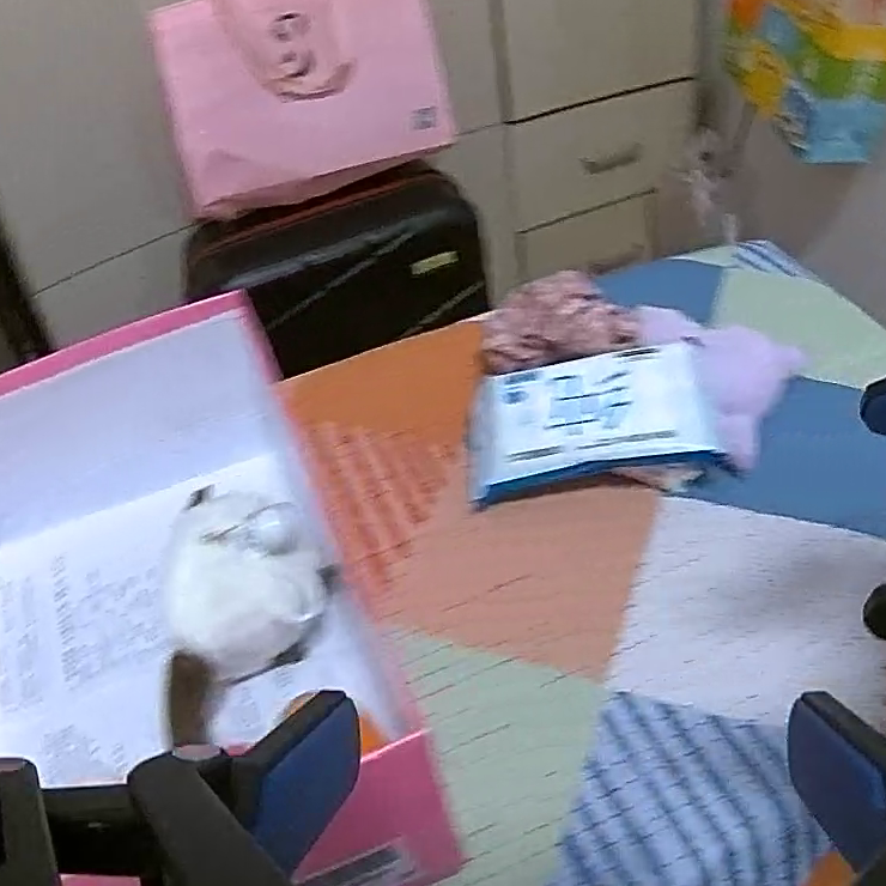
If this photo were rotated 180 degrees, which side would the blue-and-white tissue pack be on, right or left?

Left.

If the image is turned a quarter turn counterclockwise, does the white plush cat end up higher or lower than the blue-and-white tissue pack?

Lower.

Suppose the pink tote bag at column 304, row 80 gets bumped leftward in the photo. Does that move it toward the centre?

No.

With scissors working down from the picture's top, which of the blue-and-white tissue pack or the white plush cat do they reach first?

The blue-and-white tissue pack.

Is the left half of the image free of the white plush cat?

No.

